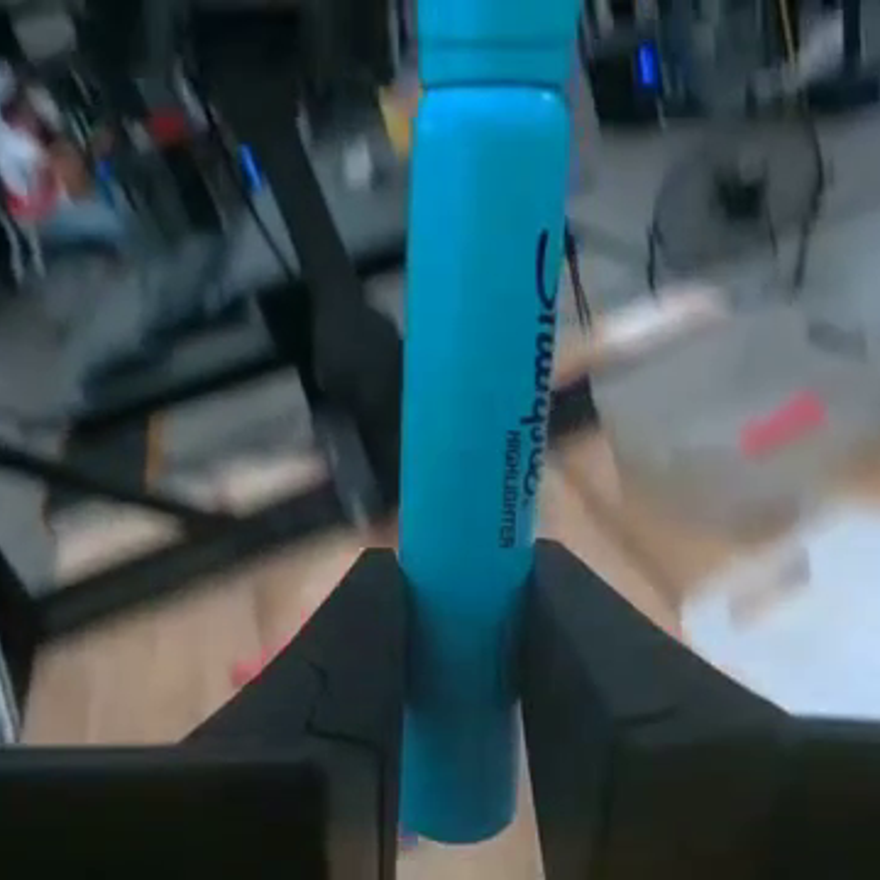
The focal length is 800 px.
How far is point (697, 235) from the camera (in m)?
2.67
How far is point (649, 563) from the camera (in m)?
0.56
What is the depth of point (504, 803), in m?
0.11
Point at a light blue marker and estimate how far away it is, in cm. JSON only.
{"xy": [490, 130], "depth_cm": 8.2}
